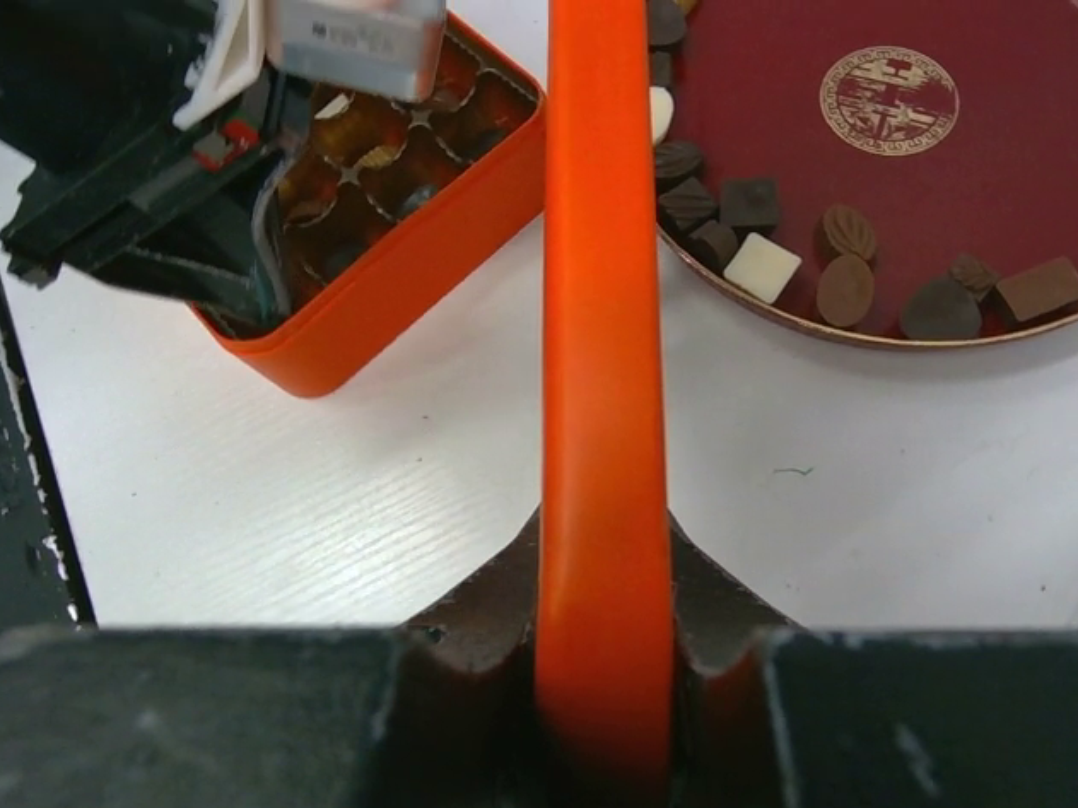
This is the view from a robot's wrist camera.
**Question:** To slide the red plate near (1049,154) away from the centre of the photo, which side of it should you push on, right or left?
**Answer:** Left

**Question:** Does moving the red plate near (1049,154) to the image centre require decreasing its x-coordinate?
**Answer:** Yes

